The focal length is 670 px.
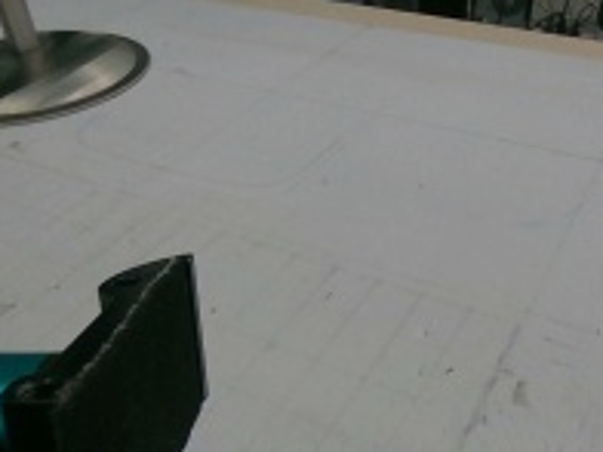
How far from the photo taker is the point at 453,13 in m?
2.057

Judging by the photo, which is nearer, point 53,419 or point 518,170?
point 53,419

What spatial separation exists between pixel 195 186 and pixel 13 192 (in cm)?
8.9

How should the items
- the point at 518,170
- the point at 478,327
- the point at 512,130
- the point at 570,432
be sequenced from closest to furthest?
the point at 570,432 → the point at 478,327 → the point at 518,170 → the point at 512,130

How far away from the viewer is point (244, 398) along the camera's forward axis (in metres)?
0.223

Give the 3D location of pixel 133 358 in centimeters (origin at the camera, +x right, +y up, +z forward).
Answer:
(-1.9, -1.6, 8.0)

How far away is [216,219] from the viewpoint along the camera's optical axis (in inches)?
12.23

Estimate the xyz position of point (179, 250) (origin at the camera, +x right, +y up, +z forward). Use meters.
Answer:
(-0.051, -0.011, 0.294)

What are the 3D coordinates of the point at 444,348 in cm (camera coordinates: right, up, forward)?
(5.1, -4.4, 23.1)

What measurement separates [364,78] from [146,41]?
0.582ft

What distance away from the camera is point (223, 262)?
284 millimetres

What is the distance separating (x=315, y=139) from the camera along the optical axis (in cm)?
36.7

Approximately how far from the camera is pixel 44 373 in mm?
71

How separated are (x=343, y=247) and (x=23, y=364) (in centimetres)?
21.4

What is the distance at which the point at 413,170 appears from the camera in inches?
13.03

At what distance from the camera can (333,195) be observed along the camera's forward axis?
32.0 centimetres

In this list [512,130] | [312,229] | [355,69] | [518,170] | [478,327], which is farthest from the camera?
[355,69]

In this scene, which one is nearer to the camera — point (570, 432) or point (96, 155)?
point (570, 432)

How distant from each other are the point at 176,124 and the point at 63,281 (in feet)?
0.454

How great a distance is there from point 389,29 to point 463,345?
0.326 m

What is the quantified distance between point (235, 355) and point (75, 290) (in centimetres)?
7.9

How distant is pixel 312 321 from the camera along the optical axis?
9.83 inches

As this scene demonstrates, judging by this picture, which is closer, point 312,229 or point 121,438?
point 121,438
